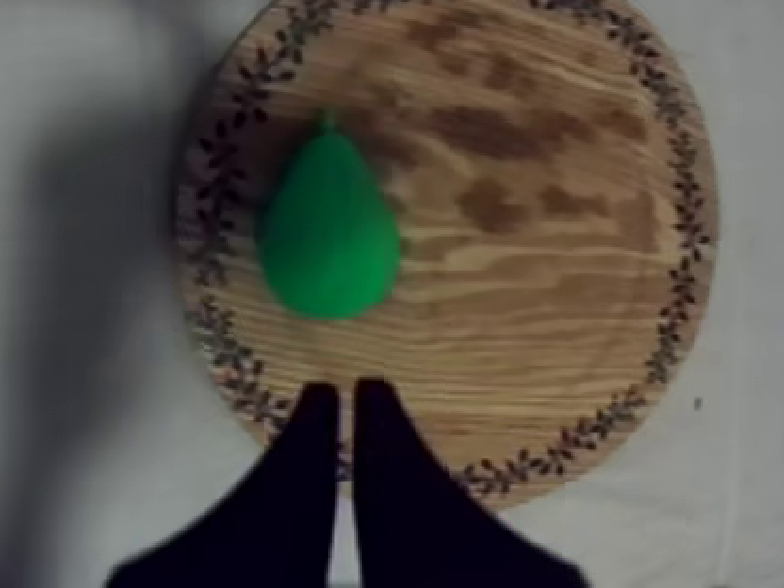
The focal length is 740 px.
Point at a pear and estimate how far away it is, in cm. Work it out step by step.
Location: (330, 234)
Endpoints: (287, 169), (364, 311)
Apparent size = √((364 - 287)² + (311 - 169)²) = 162 px
True size ≈ 7.0 cm
Depth = focal length × true size / apparent size = 740 × 7.0 / 162 = 32.0 cm
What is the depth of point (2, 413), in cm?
32.3
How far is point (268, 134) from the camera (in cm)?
33.6
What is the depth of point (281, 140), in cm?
33.8
